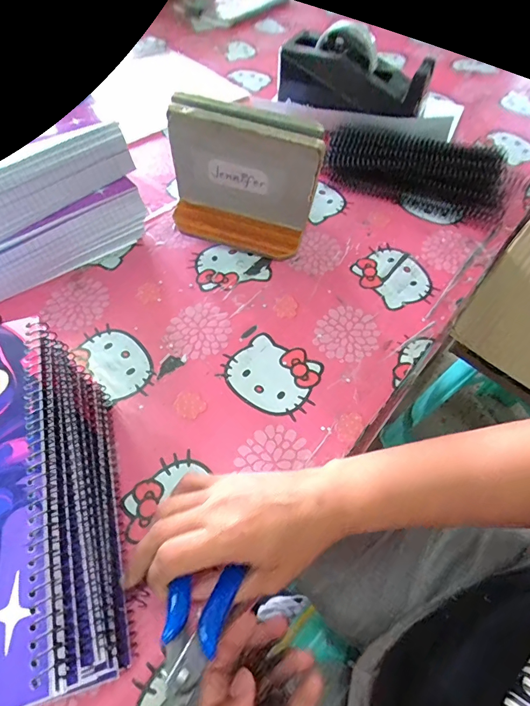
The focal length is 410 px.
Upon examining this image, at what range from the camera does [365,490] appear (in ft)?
0.87

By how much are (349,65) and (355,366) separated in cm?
44.3

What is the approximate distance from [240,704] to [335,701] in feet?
0.66

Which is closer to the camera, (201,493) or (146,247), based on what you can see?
(201,493)

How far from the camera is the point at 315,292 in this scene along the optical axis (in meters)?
0.43

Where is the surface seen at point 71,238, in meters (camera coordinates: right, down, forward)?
(-0.202, -0.119, 0.429)

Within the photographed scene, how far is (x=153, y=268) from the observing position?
17.69 inches

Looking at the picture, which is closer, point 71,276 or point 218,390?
point 218,390

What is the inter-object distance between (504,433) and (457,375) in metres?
0.55

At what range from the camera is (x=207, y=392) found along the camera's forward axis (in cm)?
36.6

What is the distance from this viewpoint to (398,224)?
1.614ft

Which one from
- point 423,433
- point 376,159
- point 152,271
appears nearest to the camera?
point 152,271

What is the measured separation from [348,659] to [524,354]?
39.4 centimetres

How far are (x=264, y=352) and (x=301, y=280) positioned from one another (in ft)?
0.32

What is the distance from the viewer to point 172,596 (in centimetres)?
23.8

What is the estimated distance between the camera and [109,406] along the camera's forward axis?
35.5 centimetres

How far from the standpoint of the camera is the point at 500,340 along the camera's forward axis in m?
0.46

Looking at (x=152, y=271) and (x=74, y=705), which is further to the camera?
(x=152, y=271)

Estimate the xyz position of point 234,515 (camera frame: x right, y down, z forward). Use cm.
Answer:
(-1.8, 9.5, 24.2)

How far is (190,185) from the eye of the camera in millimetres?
452

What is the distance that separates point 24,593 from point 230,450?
17.8 centimetres

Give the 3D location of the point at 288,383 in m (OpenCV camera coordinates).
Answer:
(0.022, 0.028, 0.374)

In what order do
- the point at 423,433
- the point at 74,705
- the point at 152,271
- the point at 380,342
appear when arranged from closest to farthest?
1. the point at 74,705
2. the point at 380,342
3. the point at 152,271
4. the point at 423,433
